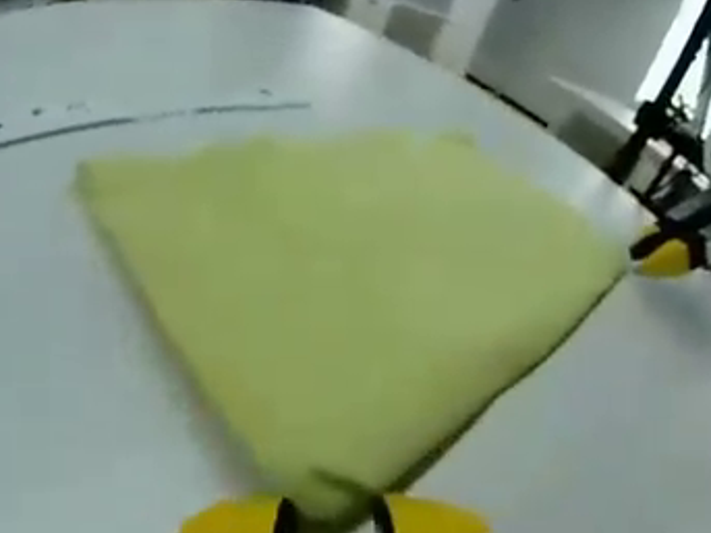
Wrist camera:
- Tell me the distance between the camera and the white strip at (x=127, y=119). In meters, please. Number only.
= 0.270
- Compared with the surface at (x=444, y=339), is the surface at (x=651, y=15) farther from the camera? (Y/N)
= Y.
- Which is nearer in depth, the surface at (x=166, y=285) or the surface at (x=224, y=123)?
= surface at (x=166, y=285)
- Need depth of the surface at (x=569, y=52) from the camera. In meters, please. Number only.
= 3.832
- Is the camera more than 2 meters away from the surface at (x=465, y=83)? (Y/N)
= N.
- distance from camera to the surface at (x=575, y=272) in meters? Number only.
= 0.284
